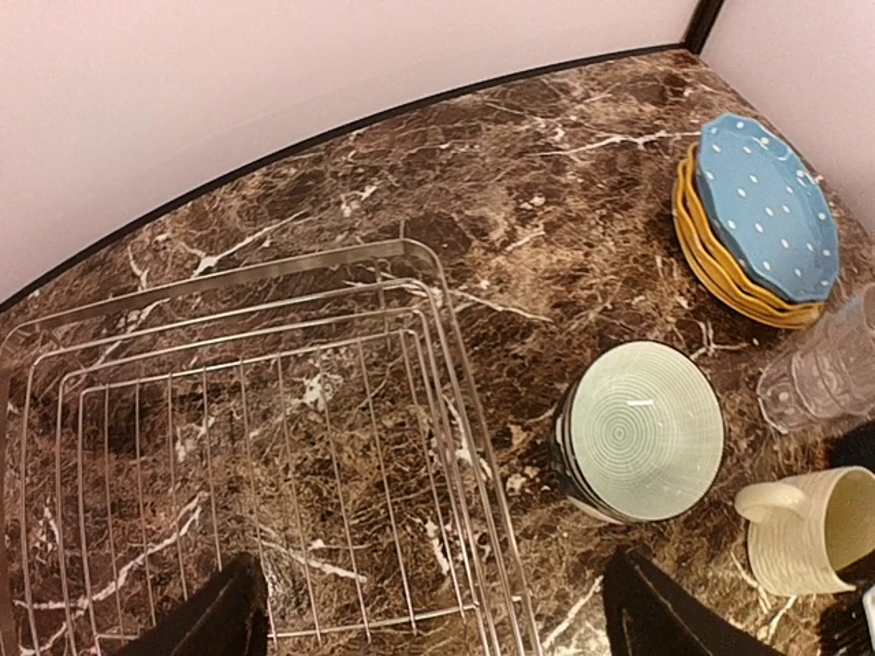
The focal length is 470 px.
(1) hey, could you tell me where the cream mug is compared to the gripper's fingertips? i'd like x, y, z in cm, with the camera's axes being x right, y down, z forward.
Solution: (25.8, 7.4, 13.0)
